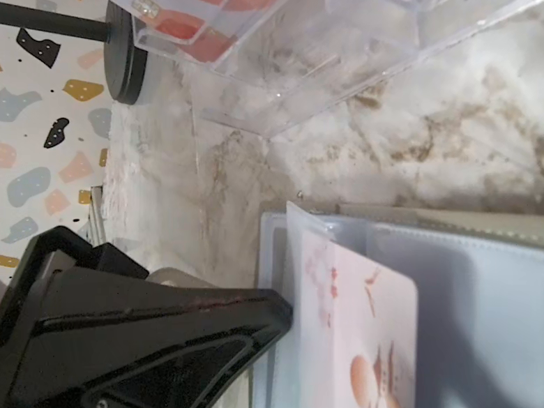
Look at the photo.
Operator: Straight-line distance, the surface at (492, 123) to the surface at (361, 205)?
Robot: ~0.053 metres
Operator: What depth would a depth sensor at the camera report for the surface at (83, 2)?
Robot: ~0.562 metres
Operator: Determine whether the surface at (72, 379) is located at a distance greater than 0.1 metres from the camera.
Robot: yes
Operator: Find the depth of the surface at (321, 383).
Robot: ~0.138 metres
Operator: is the surface at (507, 384) further away than 0.036 metres from cam
Robot: yes
